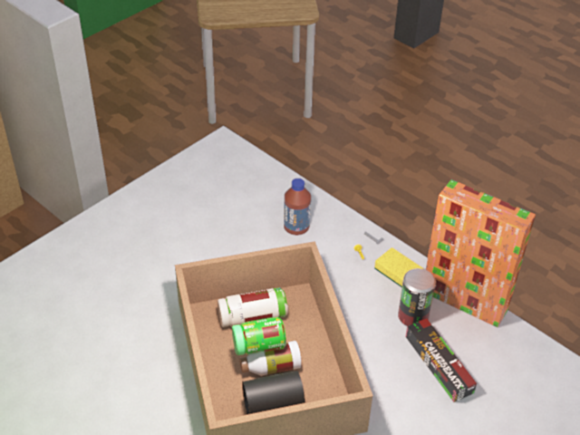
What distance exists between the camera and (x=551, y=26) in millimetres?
4126

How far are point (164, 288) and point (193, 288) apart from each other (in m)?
0.096

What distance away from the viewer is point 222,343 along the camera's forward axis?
187.7 centimetres

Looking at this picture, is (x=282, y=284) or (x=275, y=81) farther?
(x=275, y=81)

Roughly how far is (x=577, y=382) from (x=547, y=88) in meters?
2.207

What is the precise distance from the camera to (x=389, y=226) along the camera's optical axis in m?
3.197

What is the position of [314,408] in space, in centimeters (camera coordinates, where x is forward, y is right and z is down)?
(163.3, 4.5, 34.2)

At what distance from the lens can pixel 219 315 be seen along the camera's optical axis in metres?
1.902

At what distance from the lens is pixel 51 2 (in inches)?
101.76

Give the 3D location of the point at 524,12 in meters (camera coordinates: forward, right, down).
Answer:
(4.209, 1.084, -0.950)

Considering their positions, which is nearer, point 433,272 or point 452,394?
point 452,394

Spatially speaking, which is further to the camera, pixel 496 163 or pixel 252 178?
pixel 496 163

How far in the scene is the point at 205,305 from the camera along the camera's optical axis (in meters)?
1.946

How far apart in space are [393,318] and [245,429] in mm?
462

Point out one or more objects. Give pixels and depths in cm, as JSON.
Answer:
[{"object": "box", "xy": [440, 360], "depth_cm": 181.4}]

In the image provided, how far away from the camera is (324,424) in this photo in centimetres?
168.0

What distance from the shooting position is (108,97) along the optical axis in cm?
369.2

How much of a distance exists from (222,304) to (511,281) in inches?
23.14
